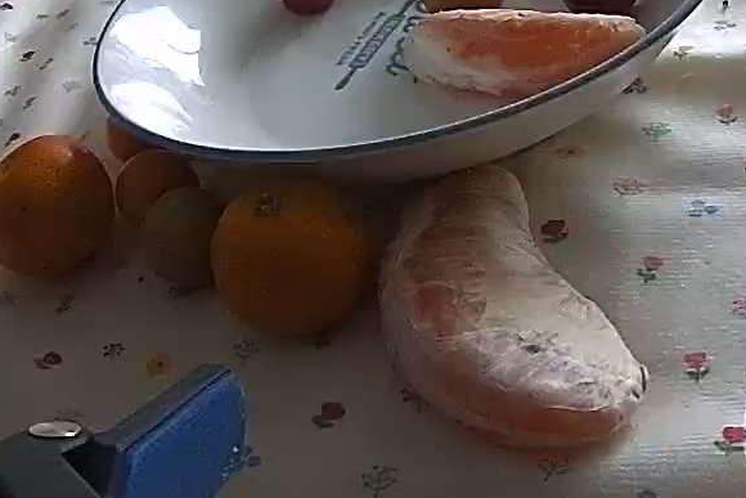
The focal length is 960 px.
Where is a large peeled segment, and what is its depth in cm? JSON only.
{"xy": [482, 326], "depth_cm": 19.5}
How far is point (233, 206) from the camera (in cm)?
22.4
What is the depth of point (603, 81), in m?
0.229
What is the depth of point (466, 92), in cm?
28.5
